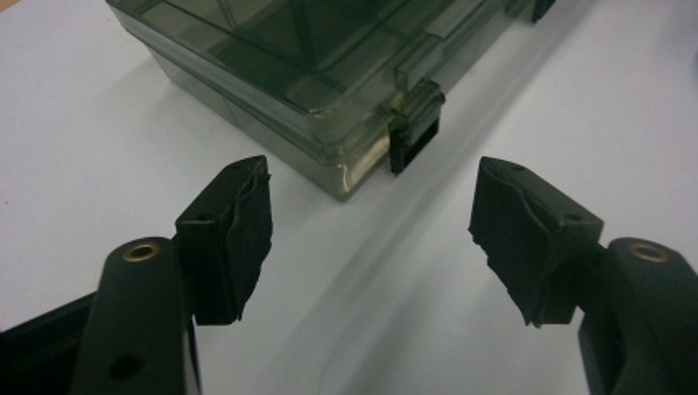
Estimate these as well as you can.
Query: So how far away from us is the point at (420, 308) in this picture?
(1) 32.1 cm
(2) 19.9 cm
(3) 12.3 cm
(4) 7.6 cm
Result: (3) 12.3 cm
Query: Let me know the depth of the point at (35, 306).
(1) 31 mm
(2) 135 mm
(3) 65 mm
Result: (2) 135 mm
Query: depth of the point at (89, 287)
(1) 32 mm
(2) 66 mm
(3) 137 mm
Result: (3) 137 mm
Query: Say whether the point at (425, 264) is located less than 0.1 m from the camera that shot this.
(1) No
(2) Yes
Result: (1) No
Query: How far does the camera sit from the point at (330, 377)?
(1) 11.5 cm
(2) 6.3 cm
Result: (1) 11.5 cm
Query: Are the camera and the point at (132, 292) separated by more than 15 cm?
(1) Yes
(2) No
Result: (2) No
